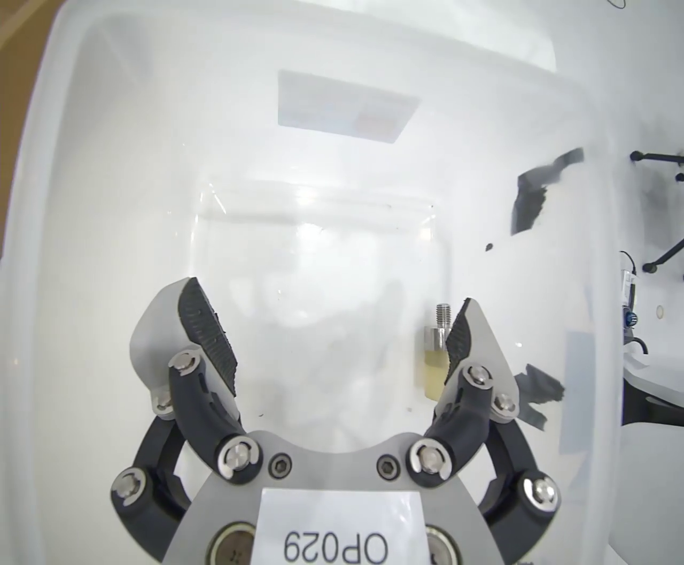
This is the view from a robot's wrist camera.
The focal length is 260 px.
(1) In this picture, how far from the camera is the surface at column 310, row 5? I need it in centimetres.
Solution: 17.6 centimeters
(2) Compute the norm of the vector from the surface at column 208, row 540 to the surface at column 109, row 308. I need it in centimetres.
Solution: 14.4 centimeters
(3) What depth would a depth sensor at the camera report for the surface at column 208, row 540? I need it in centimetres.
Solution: 6.2 centimeters
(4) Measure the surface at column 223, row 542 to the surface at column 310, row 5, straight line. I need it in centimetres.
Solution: 29.9 centimeters
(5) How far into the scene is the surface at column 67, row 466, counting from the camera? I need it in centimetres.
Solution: 13.3 centimeters
